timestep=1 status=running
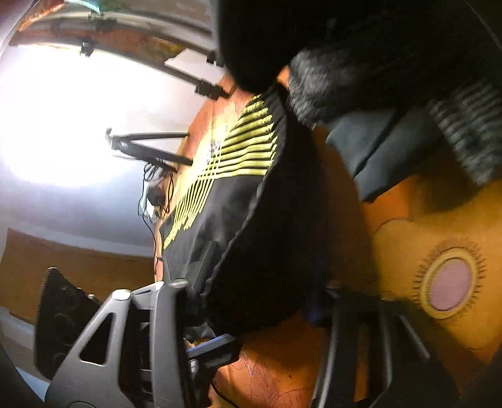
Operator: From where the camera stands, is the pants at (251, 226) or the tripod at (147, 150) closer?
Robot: It's the pants.
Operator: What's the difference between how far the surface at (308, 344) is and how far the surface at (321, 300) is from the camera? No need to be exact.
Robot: Estimated 26 millimetres.
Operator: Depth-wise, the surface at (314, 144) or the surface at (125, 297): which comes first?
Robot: The surface at (125, 297) is in front.
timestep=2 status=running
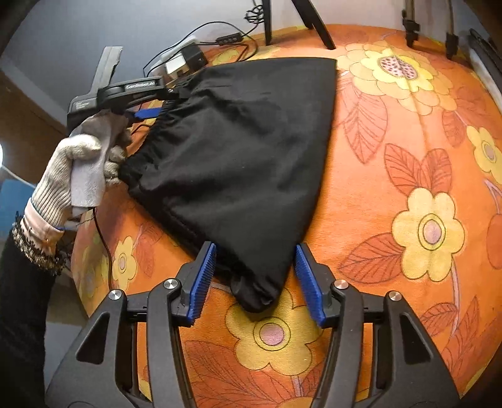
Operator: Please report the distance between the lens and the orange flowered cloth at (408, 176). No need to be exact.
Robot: Roughly 98 millimetres from the viewpoint.
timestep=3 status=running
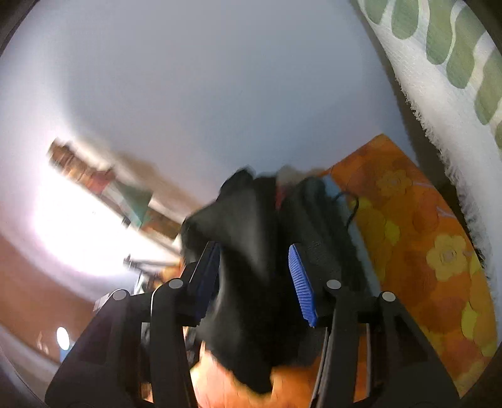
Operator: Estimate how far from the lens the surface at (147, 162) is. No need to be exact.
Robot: 368 millimetres, roughly.
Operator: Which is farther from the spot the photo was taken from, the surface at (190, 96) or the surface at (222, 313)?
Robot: The surface at (190, 96), I'd say.
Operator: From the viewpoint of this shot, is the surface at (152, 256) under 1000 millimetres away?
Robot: Yes.
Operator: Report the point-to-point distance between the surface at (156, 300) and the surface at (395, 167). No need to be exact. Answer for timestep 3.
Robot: I'd say 384 millimetres.
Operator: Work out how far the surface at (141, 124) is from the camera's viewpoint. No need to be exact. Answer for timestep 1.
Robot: The surface at (141, 124) sits about 392 millimetres away.
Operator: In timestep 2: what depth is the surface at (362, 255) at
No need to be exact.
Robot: Close to 96 millimetres.
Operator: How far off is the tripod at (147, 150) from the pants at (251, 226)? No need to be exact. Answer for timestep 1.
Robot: That's roughly 333 millimetres.
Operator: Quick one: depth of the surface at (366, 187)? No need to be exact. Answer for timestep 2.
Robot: The surface at (366, 187) sits about 109 millimetres away.
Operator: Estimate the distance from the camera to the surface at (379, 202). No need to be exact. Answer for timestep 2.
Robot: 102 millimetres or so.
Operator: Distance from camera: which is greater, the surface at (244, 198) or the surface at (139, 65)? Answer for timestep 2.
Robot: The farther one is the surface at (139, 65).
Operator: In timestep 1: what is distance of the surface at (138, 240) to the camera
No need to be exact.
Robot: Maybe 1486 millimetres.
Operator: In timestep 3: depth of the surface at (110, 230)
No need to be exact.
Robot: About 448 millimetres.
